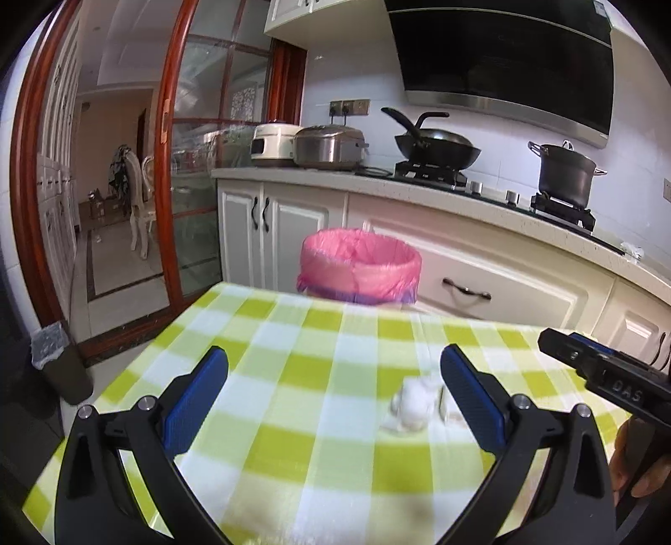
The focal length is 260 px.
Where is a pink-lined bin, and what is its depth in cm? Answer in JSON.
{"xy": [361, 266], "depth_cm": 42.6}
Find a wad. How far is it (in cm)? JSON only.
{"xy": [413, 405], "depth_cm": 21.1}
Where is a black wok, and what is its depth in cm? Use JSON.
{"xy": [436, 151], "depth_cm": 66.7}
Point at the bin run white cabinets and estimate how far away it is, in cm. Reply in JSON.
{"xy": [482, 268], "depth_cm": 52.1}
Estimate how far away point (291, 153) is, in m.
1.127
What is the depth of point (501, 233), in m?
0.467
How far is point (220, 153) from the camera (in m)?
1.220
